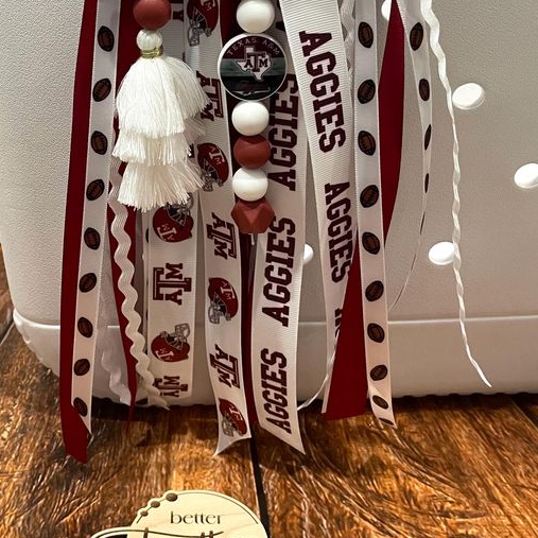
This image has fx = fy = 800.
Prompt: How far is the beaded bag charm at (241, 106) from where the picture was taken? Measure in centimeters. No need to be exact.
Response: 35

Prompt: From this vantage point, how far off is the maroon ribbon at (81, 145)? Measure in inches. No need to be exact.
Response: 14

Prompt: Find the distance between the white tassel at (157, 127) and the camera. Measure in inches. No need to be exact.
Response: 13

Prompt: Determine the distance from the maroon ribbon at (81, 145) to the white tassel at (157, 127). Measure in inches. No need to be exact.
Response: 2

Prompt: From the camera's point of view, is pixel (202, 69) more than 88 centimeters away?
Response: no

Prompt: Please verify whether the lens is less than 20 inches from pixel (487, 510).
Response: yes

